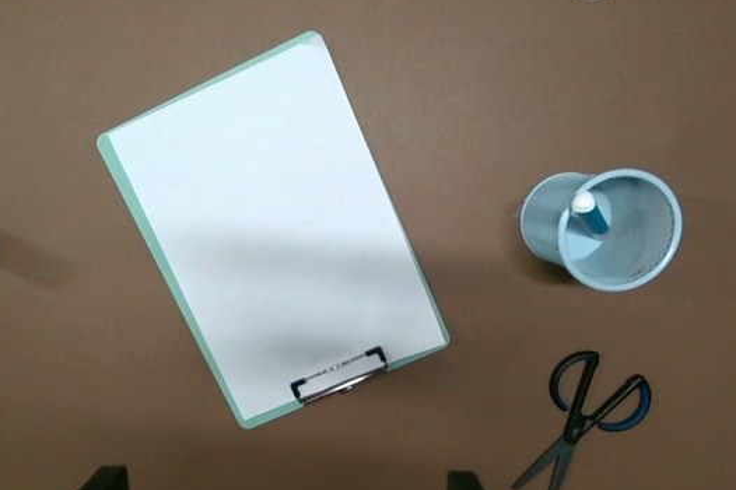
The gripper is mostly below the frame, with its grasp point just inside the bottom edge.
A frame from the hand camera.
The approach depth from the fingertips to the clipboard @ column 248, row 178 is about 34.3cm.
Measured along the approach axis, the fingertips are short of the blue marker by 21.9cm.
In the end effector frame, the vertical misalignment between the approach axis and the clipboard is 11.9cm up.
The sideways and vertical offset from the gripper's axis to the blue marker is 19.0cm to the right and 9.0cm up.
